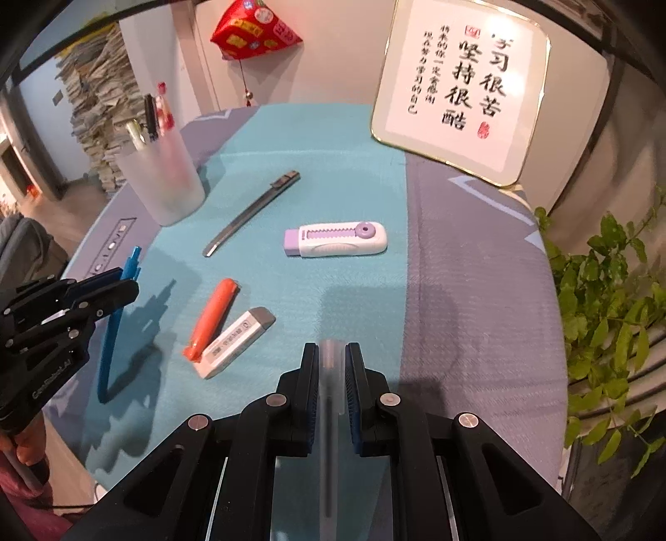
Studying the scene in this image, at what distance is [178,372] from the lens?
154mm

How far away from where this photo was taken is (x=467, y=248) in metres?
0.196

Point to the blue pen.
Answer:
(109, 346)

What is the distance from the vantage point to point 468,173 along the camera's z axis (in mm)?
249

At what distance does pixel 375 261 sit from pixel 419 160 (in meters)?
0.160

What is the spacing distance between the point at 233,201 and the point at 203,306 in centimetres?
11.9

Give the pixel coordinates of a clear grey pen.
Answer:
(329, 400)

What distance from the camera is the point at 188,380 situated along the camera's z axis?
15.1 cm

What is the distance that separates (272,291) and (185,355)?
0.079 meters

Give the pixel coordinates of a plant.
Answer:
(604,291)

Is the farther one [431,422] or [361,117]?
[361,117]

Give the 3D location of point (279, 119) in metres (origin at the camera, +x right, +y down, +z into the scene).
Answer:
(-0.083, -0.264, 0.343)

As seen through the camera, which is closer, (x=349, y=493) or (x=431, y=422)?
(x=431, y=422)

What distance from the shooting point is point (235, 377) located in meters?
0.153

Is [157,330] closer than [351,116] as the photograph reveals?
Yes

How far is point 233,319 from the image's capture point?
6.89 inches

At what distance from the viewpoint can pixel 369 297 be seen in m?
0.179

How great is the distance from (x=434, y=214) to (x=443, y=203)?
21 mm

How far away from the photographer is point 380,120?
0.266 metres

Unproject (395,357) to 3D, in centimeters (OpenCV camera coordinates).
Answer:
(4.1, 4.7, 15.6)
